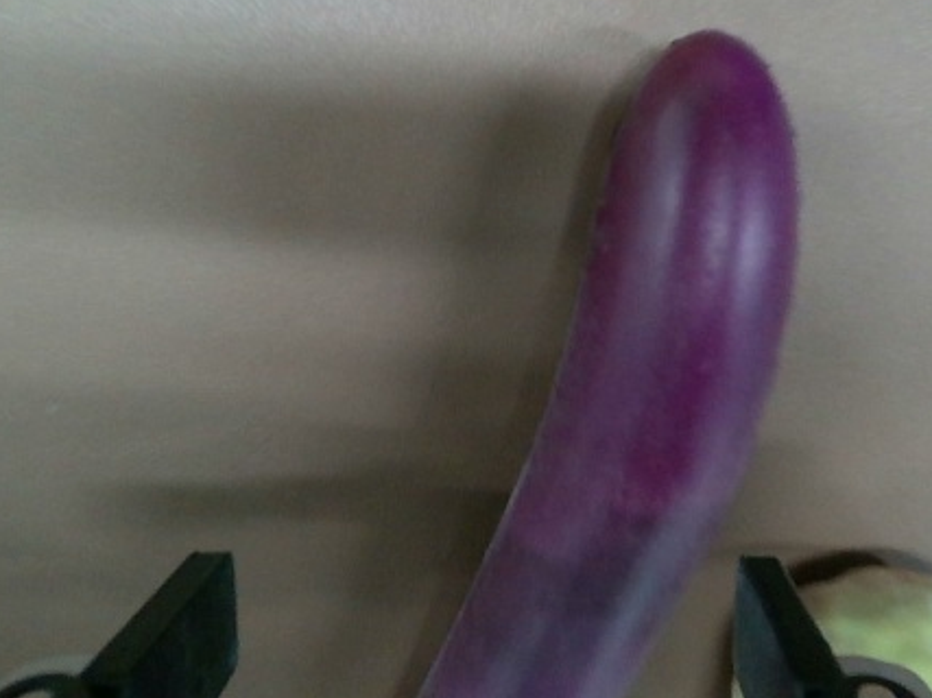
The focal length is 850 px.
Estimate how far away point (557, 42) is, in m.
0.166
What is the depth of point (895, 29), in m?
0.179
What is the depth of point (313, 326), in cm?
17.2
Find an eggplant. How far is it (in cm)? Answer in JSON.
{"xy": [655, 419], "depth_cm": 14.5}
